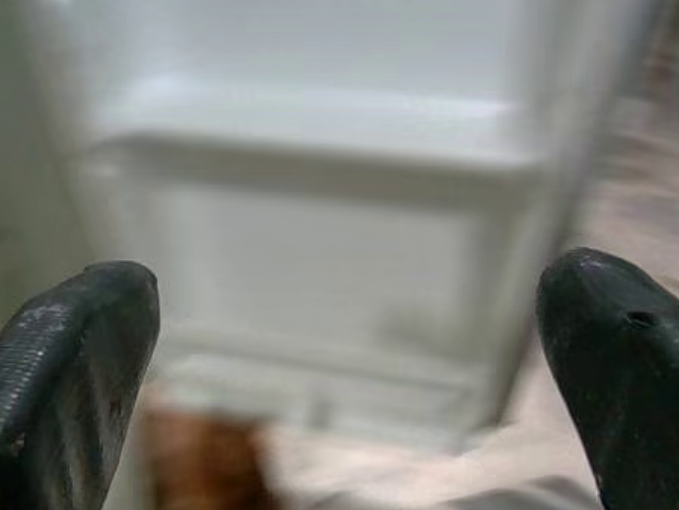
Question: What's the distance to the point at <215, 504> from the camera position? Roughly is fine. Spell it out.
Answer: eighty-four centimetres

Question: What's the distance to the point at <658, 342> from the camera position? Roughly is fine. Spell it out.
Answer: seven centimetres

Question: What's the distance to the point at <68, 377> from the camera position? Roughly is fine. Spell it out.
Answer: seven centimetres

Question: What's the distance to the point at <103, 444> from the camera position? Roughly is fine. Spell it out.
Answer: eight centimetres

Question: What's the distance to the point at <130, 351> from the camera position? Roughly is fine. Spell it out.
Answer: nine centimetres

